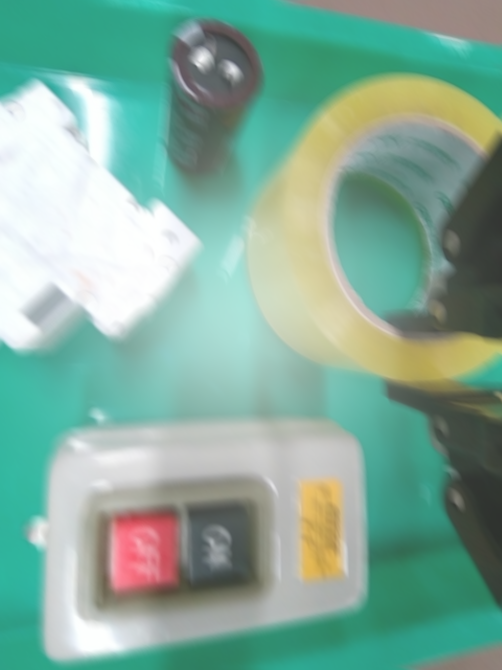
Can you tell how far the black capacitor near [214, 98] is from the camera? 12.8 cm.
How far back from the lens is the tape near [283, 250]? 12.8 cm.
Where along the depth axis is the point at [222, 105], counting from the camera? 12.8 cm.
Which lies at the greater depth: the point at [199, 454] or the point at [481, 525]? The point at [199, 454].
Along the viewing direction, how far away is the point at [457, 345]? 14.4 cm.
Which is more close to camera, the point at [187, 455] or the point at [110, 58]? The point at [187, 455].
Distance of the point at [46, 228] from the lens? 12.7 cm.
